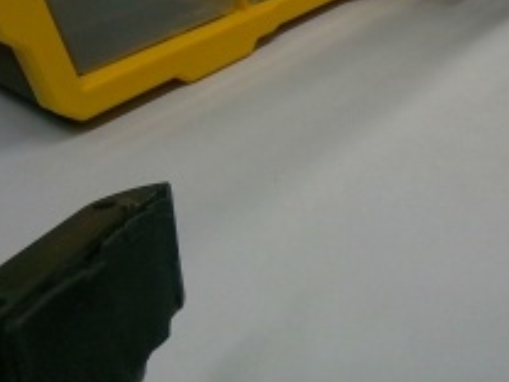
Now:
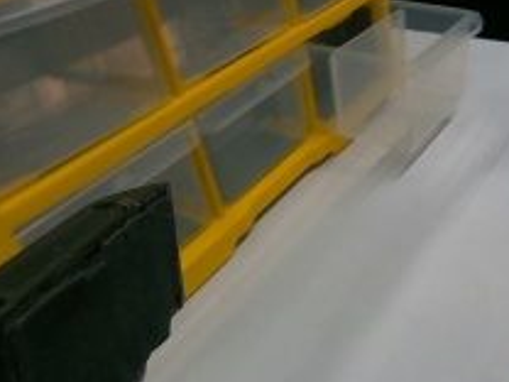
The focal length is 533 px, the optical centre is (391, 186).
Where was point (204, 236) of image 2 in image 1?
[223, 20]
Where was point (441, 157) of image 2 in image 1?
out of view
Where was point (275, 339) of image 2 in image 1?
[282, 116]
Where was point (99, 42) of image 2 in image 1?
out of view
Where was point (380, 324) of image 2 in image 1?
[399, 113]
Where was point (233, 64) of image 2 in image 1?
out of view
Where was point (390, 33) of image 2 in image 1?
out of view
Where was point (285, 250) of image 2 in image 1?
[308, 55]
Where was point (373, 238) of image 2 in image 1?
[404, 52]
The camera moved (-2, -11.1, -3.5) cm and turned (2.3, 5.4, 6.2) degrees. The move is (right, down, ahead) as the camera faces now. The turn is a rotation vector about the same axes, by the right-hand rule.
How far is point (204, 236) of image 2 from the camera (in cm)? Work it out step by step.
In image 1: (223, 20)
Lens distortion: small
With the camera's turn undone = (223, 20) rotated by (-2.3, -5.4, -6.2) degrees = (152, 60)
Shift in y = 60 - 236 = -176 px
Pixels from centre = 60 - 186 = -126 px
Depth = (focal length * move down - pixels from centre * move ahead) / shift = (533 * (-11.1) - (-126) * (-3.5)) / (-176) = (-5916.3 - 441) / (-176) = -6357.3 / (-176) = 36.1 cm
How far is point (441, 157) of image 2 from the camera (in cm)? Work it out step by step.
In image 1: out of view, so can't triangulate
Depth ≈ 46.3 cm
